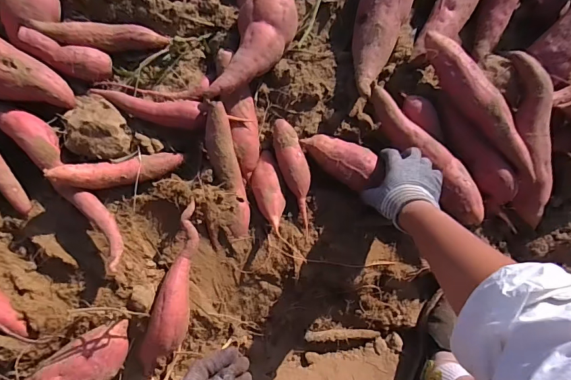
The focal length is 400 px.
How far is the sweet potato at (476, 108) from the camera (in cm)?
60.7
